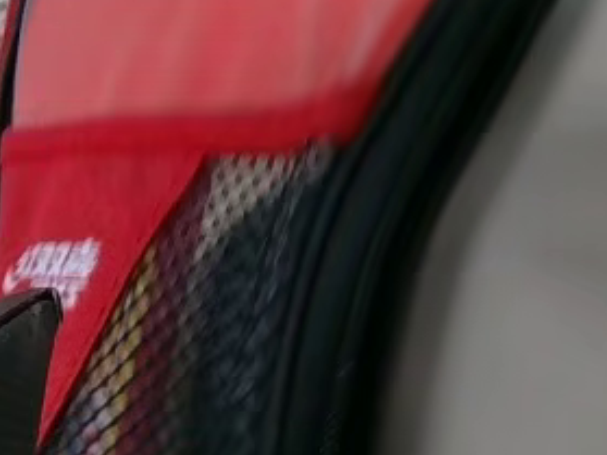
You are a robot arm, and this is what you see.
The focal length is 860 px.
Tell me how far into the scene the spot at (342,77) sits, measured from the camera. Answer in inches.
6.2 in
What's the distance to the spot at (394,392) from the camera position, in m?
0.154 m
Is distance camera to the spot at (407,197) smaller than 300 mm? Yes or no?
yes
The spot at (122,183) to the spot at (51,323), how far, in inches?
3.2 in
